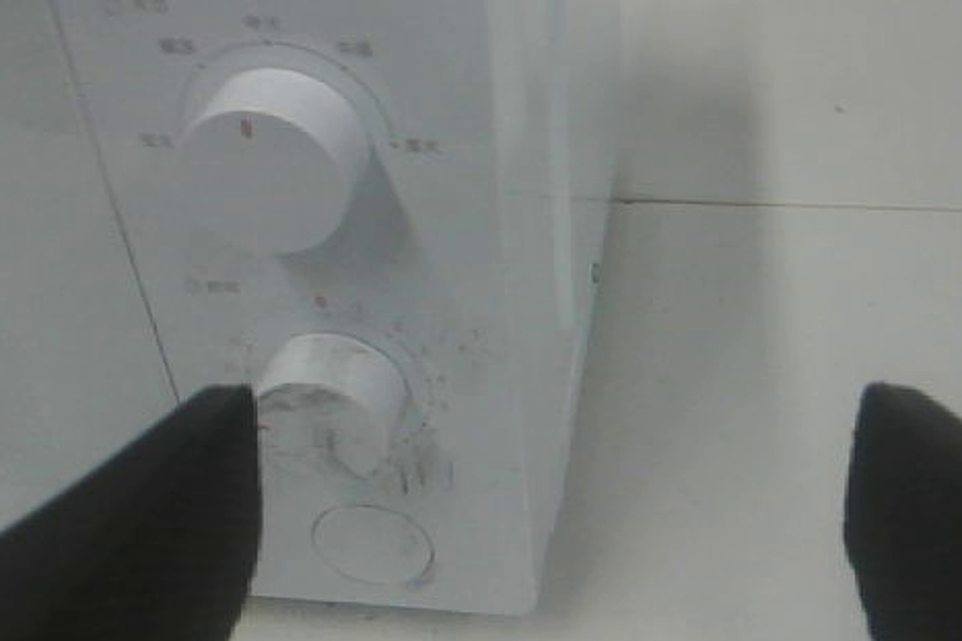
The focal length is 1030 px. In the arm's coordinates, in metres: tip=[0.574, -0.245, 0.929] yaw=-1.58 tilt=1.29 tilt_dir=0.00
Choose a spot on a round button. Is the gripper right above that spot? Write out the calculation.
Round button: pixel (277, 147)
Going straight down, the gripper lands: below the image
Gap right in the image ≈ -0.054 m
Gap up in the image ≈ 0.096 m
Image right, in the arm's axes = (cos(yaw), sin(yaw)) = (cos(-1.58), sin(-1.58)) = (-0.009, -1.000)
Image up, in the arm's axes = (-sin(yaw), cos(yaw)) = (1.000, -0.009)
Move = gap right × image right + gap up × image up = -0.054 × (-0.009, -1.000) + 0.096 × (1.000, -0.009) = (0.096, 0.053) m
New position = tip + move = (0.574, -0.245) + (0.096, 0.053) = (0.670, -0.192) m
Distance to move = √(0.096² + 0.053²) = 0.110 m
Lined up (within 0.02 m)? 0.110 ≥ 0.02, so no
